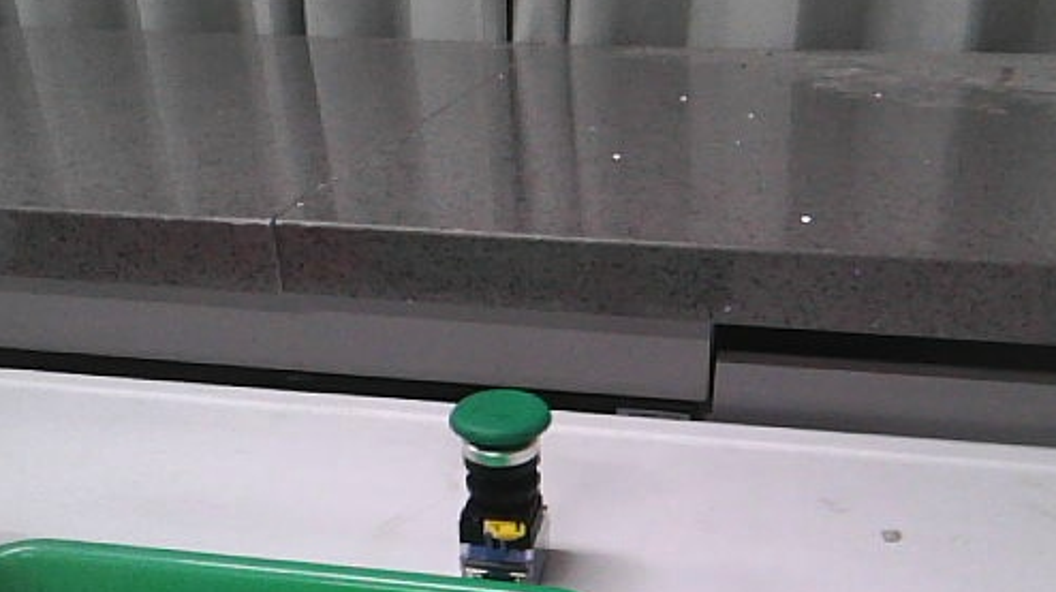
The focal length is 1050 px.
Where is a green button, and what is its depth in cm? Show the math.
Location: (503, 417)
Edge pixels: (449, 419), (550, 419)
Size in pixels = 550 - 449 = 101 px
True size ≈ 3.8 cm
Distance = focal length * true size / size in pixels = 1050 * 3.8 / 101 = 39.5 cm
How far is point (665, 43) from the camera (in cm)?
102.1
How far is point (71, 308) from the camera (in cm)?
59.2
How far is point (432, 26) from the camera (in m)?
1.04
